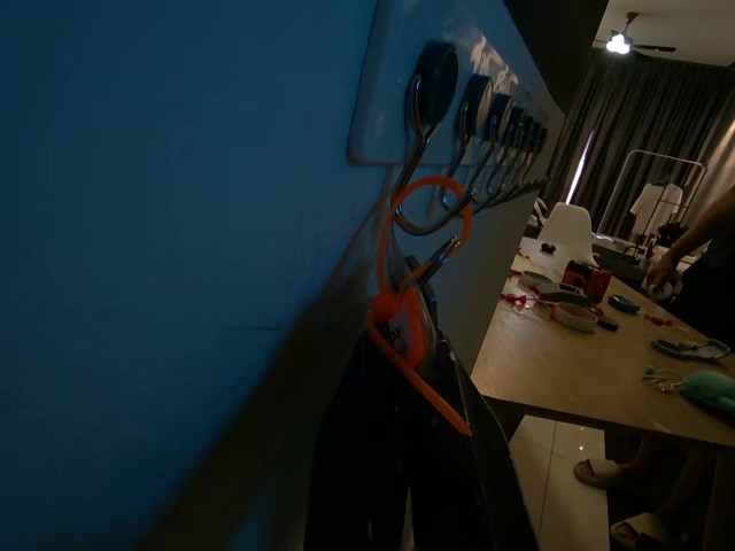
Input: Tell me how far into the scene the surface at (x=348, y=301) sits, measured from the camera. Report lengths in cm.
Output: 11.5 centimetres
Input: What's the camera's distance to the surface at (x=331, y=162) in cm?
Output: 8.6 centimetres
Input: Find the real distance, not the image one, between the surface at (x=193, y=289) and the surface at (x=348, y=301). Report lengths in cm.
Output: 5.3 centimetres
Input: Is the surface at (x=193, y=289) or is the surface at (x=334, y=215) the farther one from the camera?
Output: the surface at (x=334, y=215)
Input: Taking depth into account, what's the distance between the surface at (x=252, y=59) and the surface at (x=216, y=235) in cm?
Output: 2.5 centimetres
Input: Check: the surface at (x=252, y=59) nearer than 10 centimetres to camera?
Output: yes
